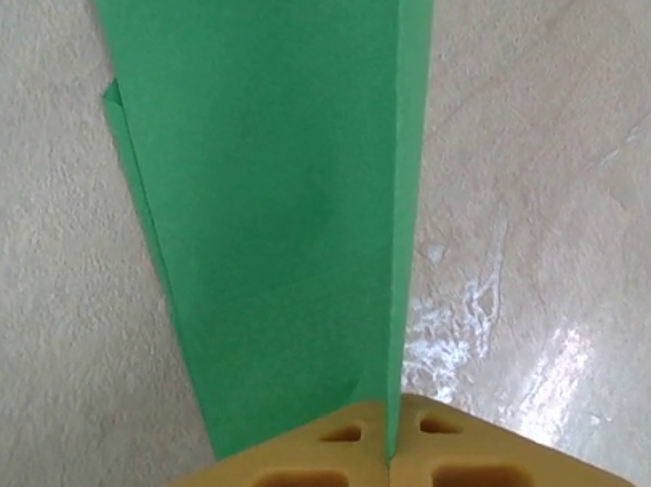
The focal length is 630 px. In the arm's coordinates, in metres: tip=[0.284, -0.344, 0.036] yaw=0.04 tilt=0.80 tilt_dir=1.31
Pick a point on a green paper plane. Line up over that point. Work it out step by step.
Green paper plane: pixel (276, 104)
Spot straight below the gripper: (355, 418)
Error right in the picture ≈ -0.018 m
Error up in the picture ≈ 0.057 m
Picture right, in the arm's axes = (cos(yaw), sin(yaw)) = (cos(0.04), sin(0.04)) = (0.999, 0.040)
Picture up, in the arm's axes = (-sin(yaw), cos(yaw)) = (-0.040, 0.999)
Move = error right × picture right + error up × picture up = -0.018 × (0.999, 0.040) + 0.057 × (-0.040, 0.999) = (-0.020, 0.056) m
Goal = tip + move = (0.284, -0.344) + (-0.020, 0.056) = (0.264, -0.288) m
Distance to move = √((-0.020)² + 0.056²) = 0.059 m
Lined up to begin with (within 0.02 m)? 0.059 ≥ 0.02, so no
